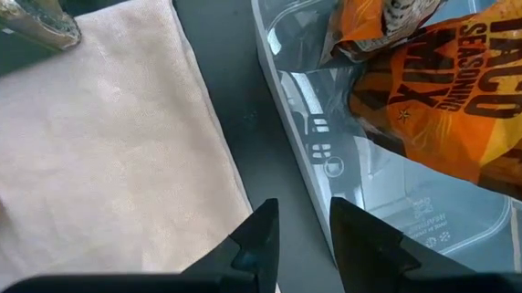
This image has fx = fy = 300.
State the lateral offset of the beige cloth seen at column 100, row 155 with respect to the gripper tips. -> 9.9 cm to the left, roughly.
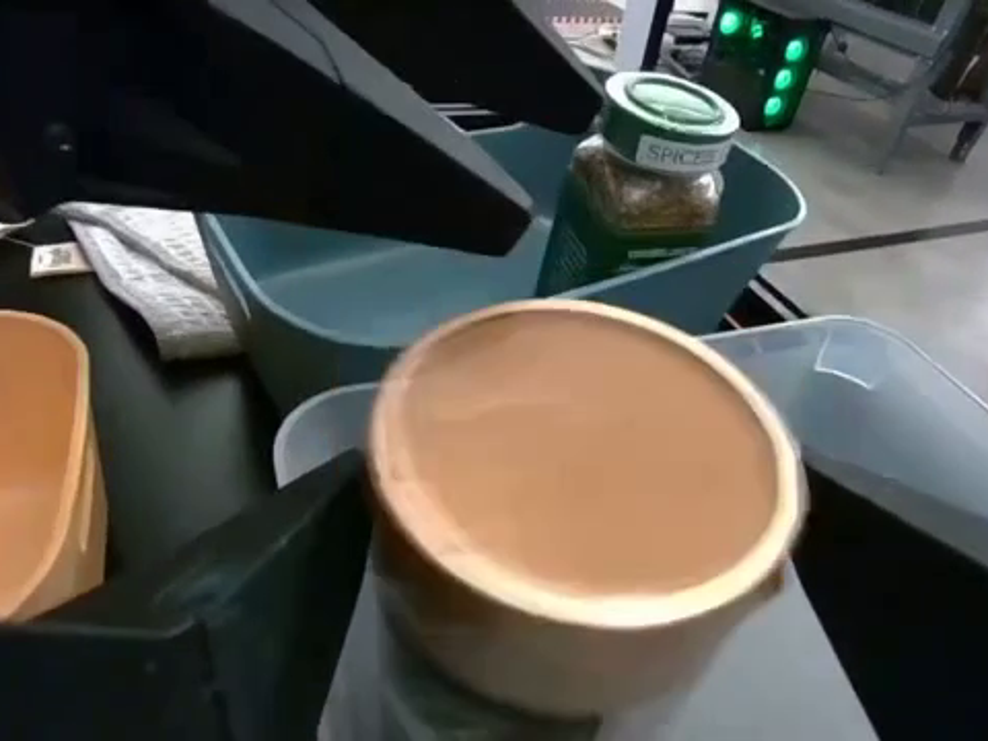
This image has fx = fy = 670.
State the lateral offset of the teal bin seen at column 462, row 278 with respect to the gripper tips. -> 3.1 cm to the left, roughly.
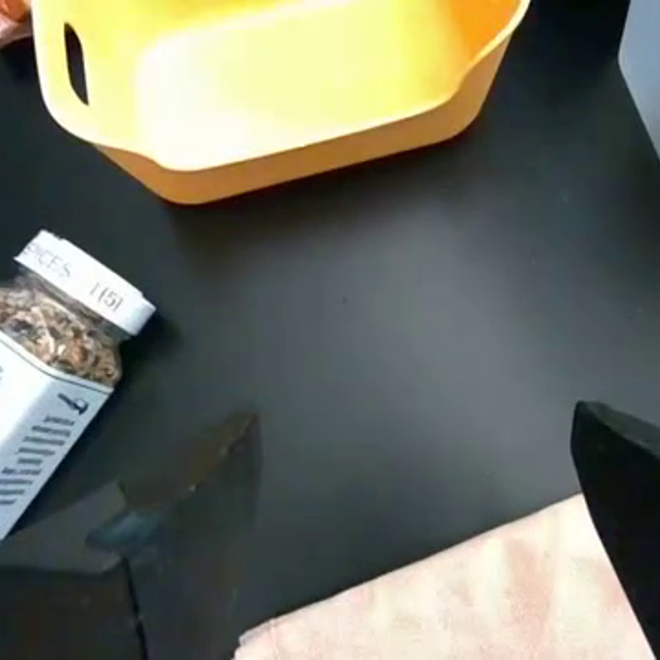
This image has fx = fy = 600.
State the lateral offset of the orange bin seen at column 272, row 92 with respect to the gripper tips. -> 4.9 cm to the left, roughly.
